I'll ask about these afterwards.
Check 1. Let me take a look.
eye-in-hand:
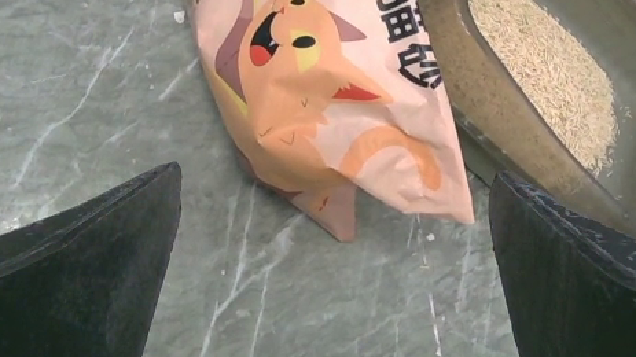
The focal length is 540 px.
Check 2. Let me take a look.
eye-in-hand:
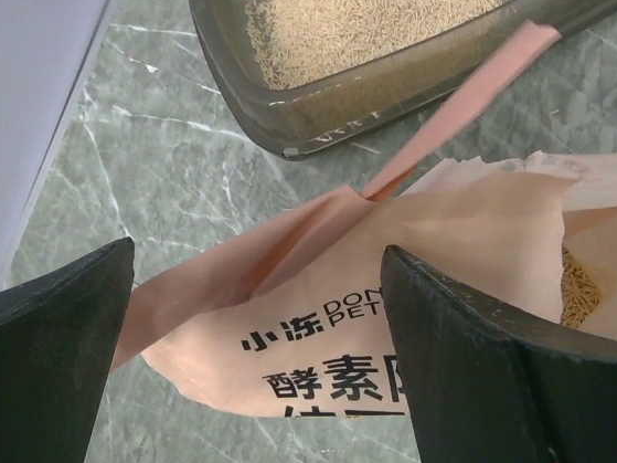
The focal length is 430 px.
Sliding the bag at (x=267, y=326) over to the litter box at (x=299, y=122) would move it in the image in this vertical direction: up.
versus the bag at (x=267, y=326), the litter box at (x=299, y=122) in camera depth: farther
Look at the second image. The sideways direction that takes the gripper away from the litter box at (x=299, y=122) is left.
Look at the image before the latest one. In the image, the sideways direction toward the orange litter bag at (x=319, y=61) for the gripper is left.
